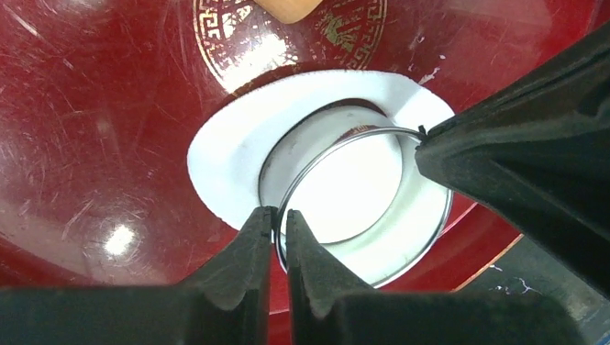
(1) What's the depth to the point at x=433, y=228? Roughly is fine.
Solution: About 0.17 m
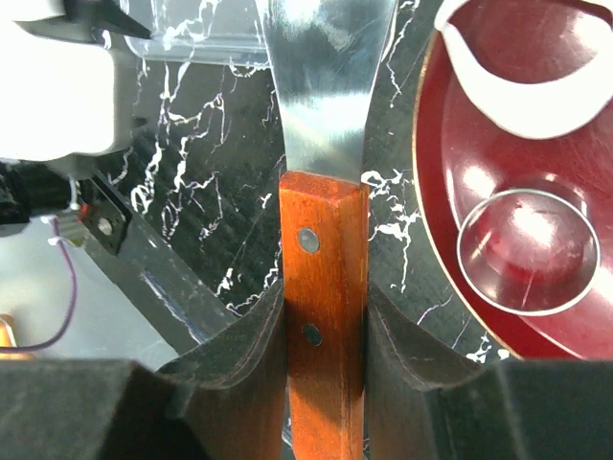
(2) What's the depth to the point at x=112, y=262? Roughly is fine.
Solution: About 0.52 m
